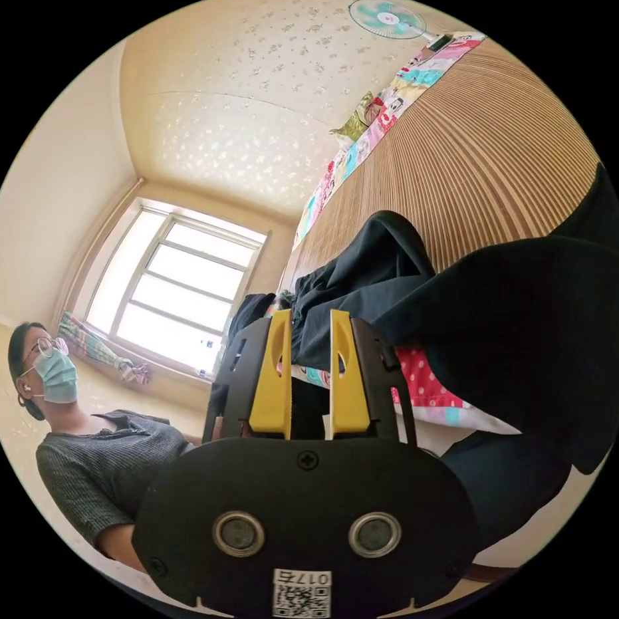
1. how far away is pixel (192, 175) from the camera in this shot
Roughly 145.9 centimetres.
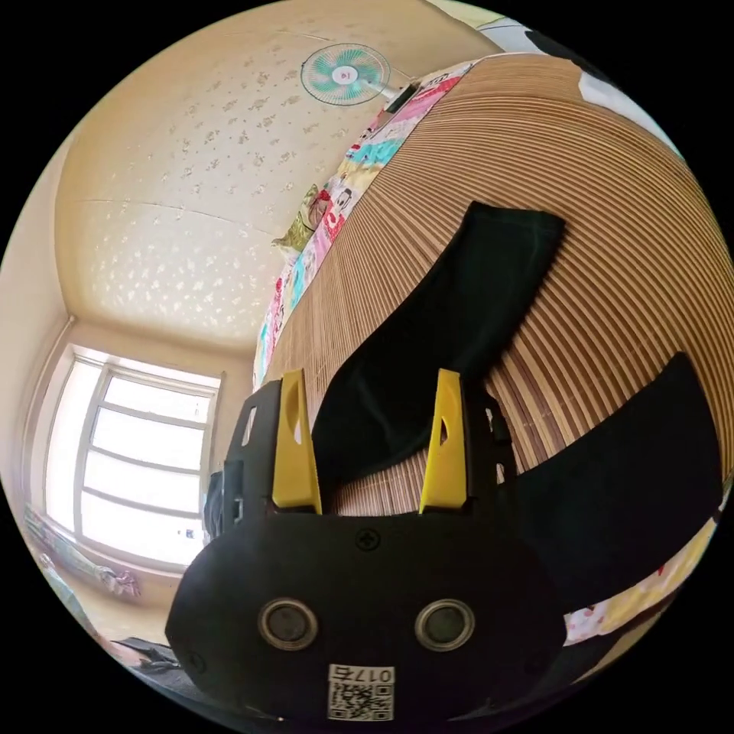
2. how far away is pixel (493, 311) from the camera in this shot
Roughly 15.0 centimetres.
